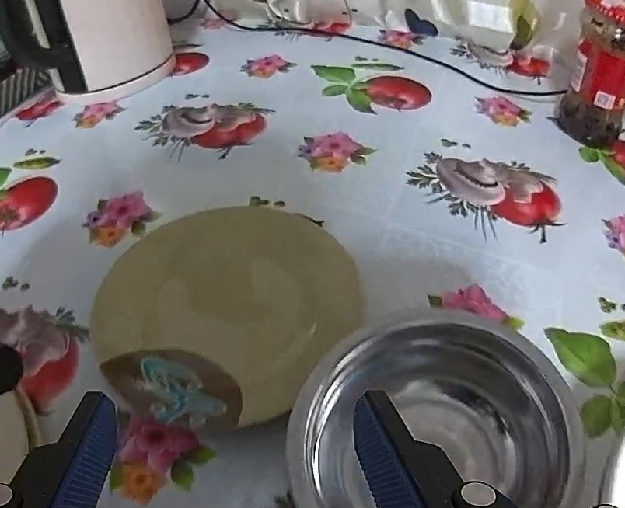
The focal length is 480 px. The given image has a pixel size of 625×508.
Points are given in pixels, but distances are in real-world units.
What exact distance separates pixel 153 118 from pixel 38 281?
0.657 feet

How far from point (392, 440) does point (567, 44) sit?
525 mm

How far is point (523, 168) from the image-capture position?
357 mm

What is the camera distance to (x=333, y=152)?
36.8 centimetres

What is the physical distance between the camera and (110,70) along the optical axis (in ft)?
1.410

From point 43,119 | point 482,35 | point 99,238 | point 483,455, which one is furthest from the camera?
point 482,35

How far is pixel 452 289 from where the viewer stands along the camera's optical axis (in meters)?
0.277

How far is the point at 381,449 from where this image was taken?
9.7 cm

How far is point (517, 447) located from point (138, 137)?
37.4 centimetres

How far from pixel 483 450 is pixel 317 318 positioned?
0.359ft

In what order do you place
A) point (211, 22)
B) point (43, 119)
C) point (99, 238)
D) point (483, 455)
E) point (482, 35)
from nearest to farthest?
point (483, 455) → point (99, 238) → point (43, 119) → point (482, 35) → point (211, 22)

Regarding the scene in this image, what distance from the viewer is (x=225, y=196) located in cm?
33.5

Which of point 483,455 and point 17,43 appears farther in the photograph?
point 17,43

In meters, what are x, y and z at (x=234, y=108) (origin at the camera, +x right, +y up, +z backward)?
(-0.069, 0.134, -0.421)

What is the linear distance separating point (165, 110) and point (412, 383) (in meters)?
0.342

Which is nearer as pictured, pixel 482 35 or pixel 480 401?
pixel 480 401

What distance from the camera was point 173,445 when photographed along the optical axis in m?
0.214

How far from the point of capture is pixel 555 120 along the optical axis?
410 millimetres

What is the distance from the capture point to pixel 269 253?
284 mm

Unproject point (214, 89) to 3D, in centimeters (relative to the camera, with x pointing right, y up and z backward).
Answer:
(-9.2, 16.4, -44.9)

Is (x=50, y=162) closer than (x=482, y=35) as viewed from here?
Yes

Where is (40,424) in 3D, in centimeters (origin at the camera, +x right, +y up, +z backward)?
(-14.5, -9.3, -21.7)

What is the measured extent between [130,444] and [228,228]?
14.3 cm
